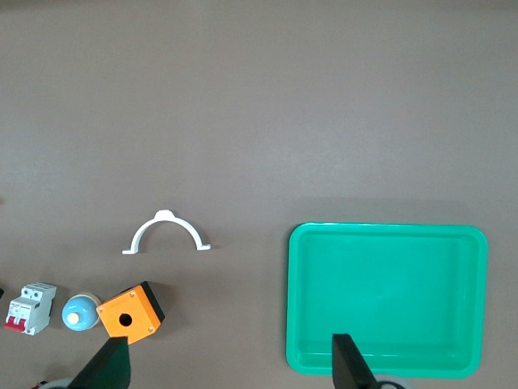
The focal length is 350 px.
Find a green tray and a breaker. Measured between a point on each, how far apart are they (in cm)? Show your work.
Green tray: at (400, 287), depth ≈ 60.6 cm
Breaker: at (30, 310), depth ≈ 55.5 cm
Gap in the image plane ≈ 62.2 cm
Depth gap = 60.6 − 55.5 = 5.1 cm
Distance = √(gap in the image plane² + depth gap²) = √(62.2² + 5.1²) = 62.4 cm
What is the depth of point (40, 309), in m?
0.583
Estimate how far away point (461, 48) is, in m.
0.578
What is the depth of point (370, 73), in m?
0.584
